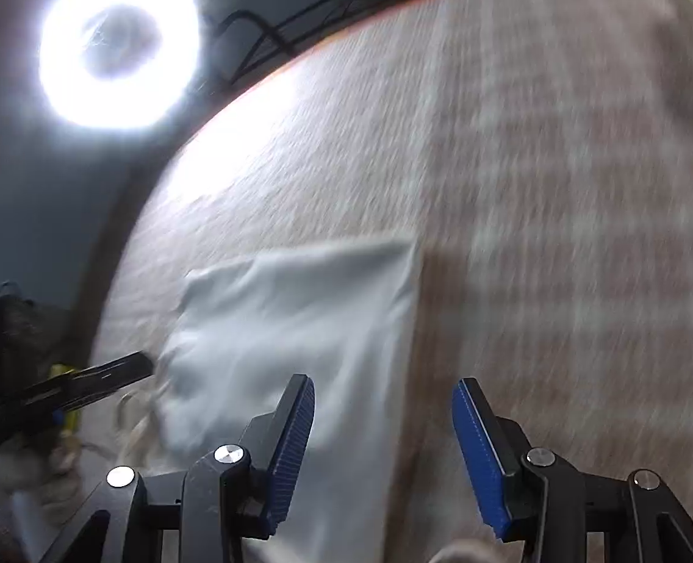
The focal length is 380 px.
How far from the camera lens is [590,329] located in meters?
0.123

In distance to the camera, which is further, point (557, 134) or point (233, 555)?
point (557, 134)

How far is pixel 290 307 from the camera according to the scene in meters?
0.222

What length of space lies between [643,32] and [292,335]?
29.8 cm

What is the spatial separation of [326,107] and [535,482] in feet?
1.073

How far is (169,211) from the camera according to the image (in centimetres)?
50.6

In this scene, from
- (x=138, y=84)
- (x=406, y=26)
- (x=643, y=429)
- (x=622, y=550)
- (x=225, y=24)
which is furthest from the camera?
(x=225, y=24)

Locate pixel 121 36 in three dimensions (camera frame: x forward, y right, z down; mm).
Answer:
(403, -351, -367)

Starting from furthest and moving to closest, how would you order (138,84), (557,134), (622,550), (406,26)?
(138,84) → (406,26) → (557,134) → (622,550)

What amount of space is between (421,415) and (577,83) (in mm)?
200

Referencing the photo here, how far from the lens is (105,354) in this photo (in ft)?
1.670

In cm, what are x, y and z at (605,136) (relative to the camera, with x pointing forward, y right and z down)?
(14.4, 12.7, -7.3)

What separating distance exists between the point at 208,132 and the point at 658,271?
0.608m

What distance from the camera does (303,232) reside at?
0.262 meters

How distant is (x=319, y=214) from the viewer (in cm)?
25.5

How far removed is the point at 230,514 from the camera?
0.061 meters

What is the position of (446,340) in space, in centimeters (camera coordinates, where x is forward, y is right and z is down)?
(16.3, 4.4, 2.6)

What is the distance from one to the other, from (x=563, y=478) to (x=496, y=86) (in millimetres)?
221

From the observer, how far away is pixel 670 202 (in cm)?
11.5

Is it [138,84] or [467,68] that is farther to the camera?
[138,84]

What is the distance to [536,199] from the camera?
0.516 feet

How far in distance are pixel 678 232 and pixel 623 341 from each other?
5.5 centimetres

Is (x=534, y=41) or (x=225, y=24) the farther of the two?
(x=225, y=24)
